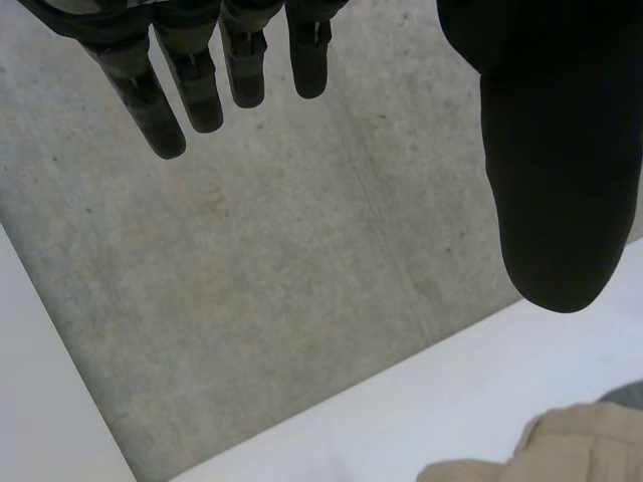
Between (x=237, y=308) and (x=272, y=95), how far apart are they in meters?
0.370

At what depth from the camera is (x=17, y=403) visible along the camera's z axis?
0.488 m

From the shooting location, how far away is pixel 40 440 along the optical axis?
1.629 ft

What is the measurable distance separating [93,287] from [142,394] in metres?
0.196

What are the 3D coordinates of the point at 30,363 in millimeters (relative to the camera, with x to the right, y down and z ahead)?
(-403, 164, 540)

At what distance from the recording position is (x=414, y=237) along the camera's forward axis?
2.389ft

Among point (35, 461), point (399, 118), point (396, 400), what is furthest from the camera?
point (399, 118)

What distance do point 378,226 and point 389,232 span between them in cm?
2.4

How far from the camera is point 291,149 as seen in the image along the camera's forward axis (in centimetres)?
68.2

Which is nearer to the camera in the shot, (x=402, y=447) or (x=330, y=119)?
(x=402, y=447)

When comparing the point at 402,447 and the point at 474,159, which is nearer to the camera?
the point at 402,447

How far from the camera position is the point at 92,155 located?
627 millimetres

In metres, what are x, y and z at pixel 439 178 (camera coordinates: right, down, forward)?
(0.217, -0.123, 0.730)

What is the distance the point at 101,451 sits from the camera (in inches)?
23.70

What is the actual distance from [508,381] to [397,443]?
0.579 feet

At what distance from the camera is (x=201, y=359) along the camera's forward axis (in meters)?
0.673

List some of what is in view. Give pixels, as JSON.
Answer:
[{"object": "shorts", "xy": [563, 447]}]

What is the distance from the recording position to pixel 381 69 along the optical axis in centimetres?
70.1
